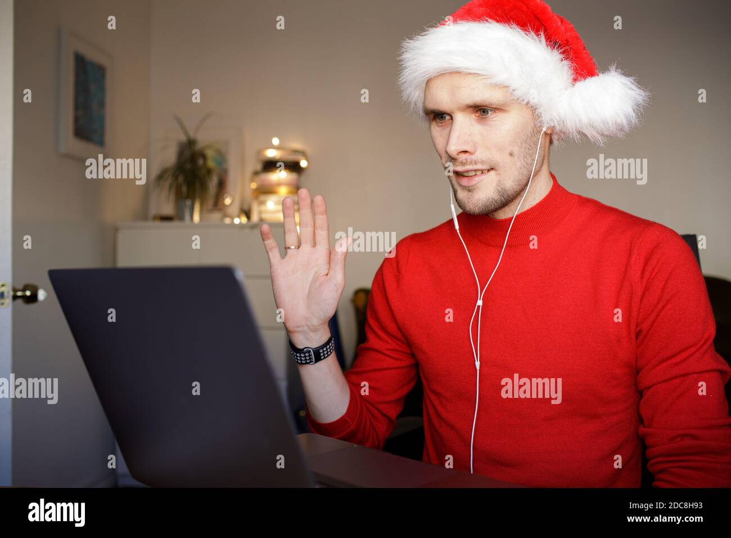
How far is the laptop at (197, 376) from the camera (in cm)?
62.2
